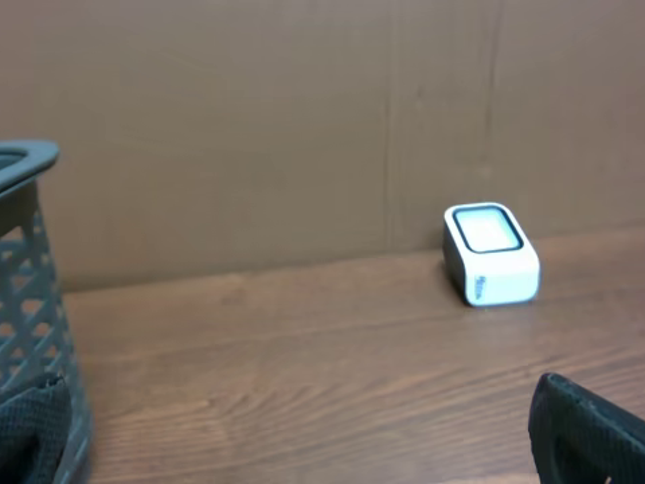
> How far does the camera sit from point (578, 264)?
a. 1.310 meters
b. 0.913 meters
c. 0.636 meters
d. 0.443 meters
c
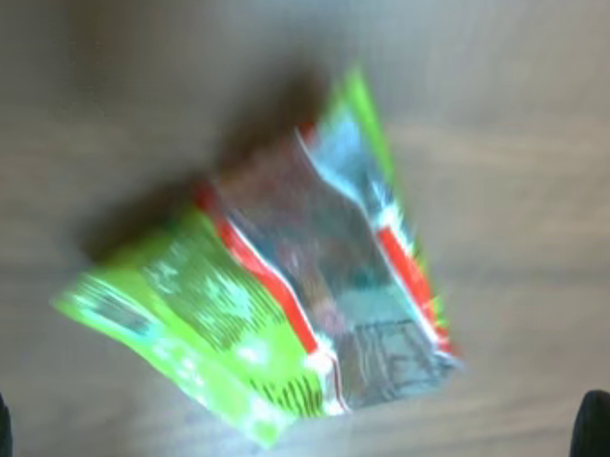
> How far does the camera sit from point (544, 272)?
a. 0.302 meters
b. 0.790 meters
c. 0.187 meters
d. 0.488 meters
a
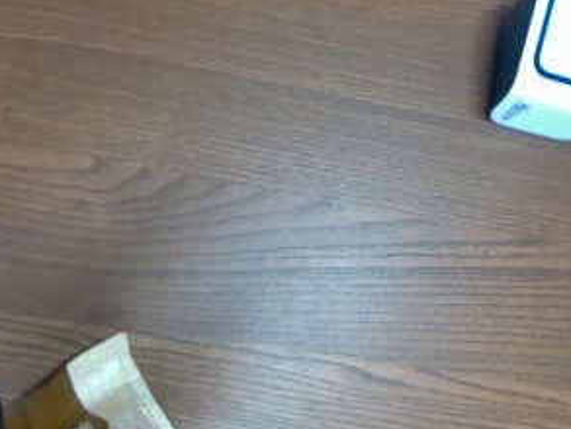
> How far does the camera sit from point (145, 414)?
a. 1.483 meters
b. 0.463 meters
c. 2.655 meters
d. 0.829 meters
b
